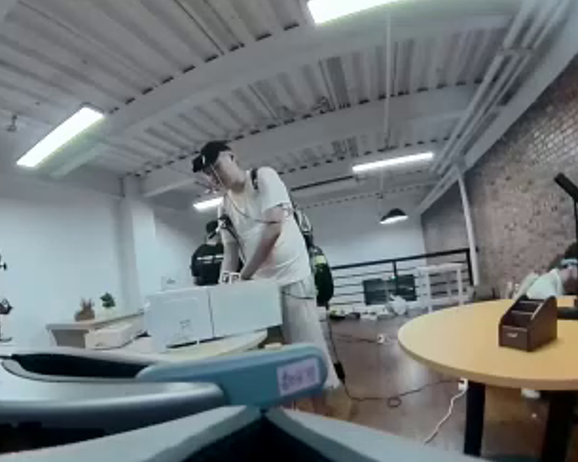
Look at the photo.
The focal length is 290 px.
the knife seen at (243, 375) camera range:
0.12 m
the point at (266, 175) camera range:
1.55 m
the point at (154, 326) camera range:
1.13 m
the point at (251, 61) camera range:
2.29 m
the point at (131, 175) camera range:
4.40 m
the point at (65, 440) camera range:
0.06 m
front-most of the point at (290, 284), the point at (292, 426):
The point at (292, 426)
